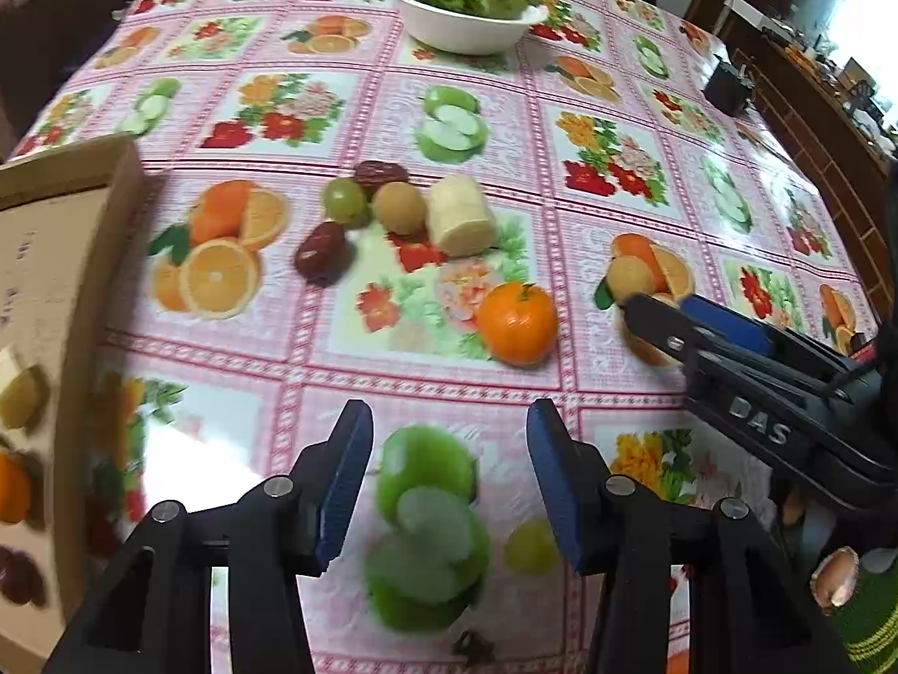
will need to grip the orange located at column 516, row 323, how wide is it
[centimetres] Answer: My estimate is 3.5 centimetres.
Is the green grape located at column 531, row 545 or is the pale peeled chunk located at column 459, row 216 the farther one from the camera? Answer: The pale peeled chunk sits farther back.
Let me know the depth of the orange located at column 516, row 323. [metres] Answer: Depth: 0.160 metres.
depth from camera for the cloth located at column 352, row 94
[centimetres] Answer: I'd estimate 25.5 centimetres.
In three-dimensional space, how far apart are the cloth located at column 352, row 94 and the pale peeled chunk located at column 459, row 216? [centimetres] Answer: They're about 15.1 centimetres apart.
